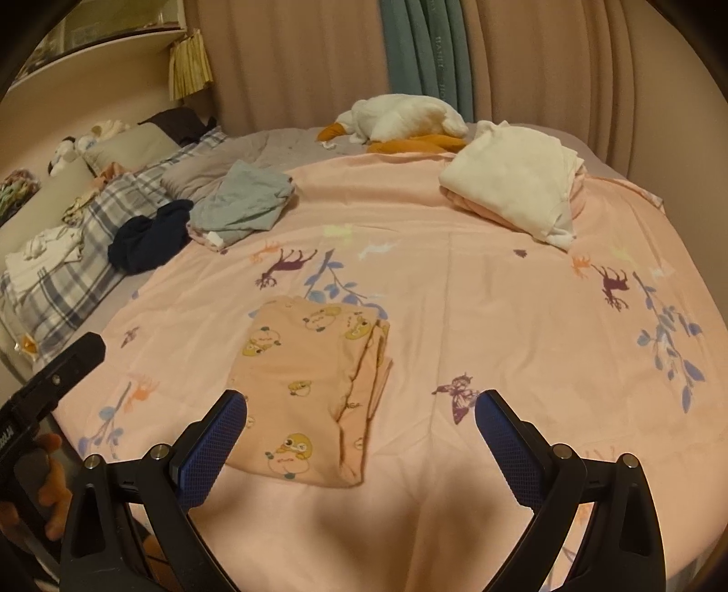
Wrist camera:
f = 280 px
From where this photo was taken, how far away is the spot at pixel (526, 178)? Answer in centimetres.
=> The depth is 42.3 centimetres.
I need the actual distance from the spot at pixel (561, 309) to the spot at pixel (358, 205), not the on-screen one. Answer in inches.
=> They're about 19.2 inches apart.
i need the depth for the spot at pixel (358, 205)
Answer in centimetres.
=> That's 62.9 centimetres.
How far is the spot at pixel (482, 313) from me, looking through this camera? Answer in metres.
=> Estimated at 0.351 metres.
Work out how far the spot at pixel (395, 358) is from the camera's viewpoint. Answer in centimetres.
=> It's about 32.3 centimetres away.
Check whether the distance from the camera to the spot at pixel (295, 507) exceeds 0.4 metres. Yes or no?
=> no
